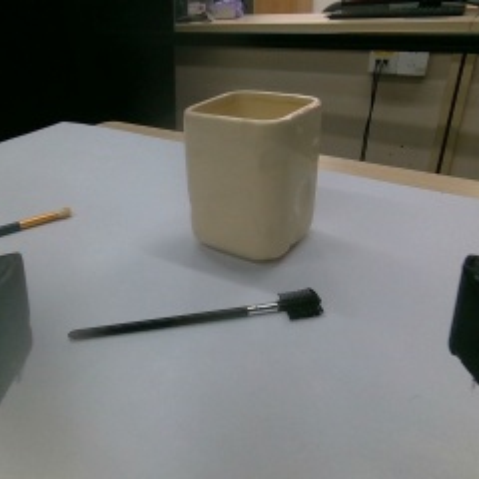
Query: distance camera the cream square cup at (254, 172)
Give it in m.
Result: ~0.289 m
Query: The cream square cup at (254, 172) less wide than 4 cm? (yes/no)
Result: No
